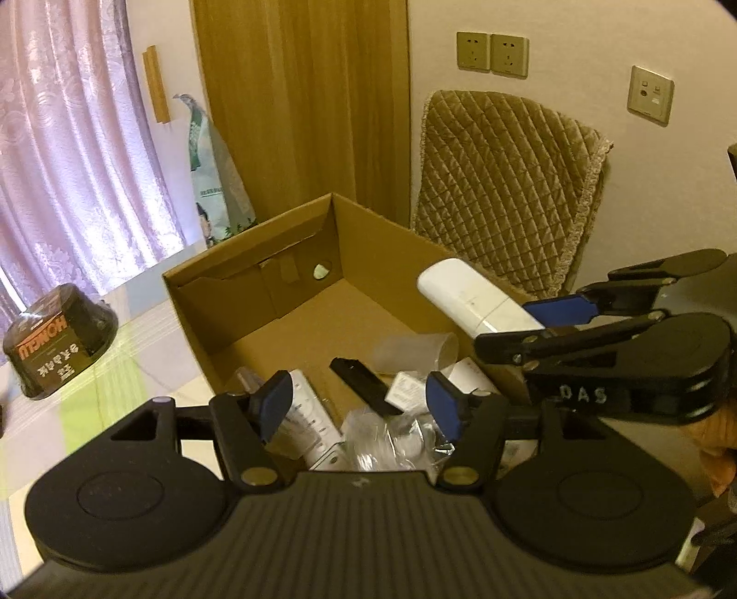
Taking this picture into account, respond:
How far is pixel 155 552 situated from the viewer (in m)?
0.035

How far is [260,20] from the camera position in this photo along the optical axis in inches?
17.01

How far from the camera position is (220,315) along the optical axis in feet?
1.180

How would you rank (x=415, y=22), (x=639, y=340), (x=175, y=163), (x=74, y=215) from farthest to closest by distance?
(x=74, y=215)
(x=175, y=163)
(x=415, y=22)
(x=639, y=340)

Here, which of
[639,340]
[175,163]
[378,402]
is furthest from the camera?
[175,163]

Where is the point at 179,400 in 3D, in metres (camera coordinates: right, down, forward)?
(-0.203, 0.118, 0.333)

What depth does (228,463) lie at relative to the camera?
0.063m

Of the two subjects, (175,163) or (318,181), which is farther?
(175,163)

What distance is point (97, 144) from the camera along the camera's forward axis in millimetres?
886

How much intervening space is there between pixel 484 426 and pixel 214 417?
7.1 centimetres

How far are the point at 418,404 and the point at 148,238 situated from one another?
4.491ft

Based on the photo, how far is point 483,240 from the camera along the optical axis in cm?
72.2

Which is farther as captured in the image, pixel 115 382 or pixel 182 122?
pixel 182 122

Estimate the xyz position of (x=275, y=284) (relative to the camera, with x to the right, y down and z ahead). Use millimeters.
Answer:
(-99, -12, 388)

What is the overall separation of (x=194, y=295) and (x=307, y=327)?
14.0 centimetres

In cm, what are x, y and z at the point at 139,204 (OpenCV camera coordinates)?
(-87.4, -35.6, 111.8)

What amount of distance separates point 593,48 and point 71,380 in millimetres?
989

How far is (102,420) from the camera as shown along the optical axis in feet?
0.999

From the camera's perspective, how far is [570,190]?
51.2 cm

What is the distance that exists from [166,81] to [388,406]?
0.837 metres

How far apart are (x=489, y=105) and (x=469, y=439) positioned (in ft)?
2.258

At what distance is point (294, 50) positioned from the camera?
1.663 ft

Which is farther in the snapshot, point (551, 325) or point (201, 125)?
point (201, 125)
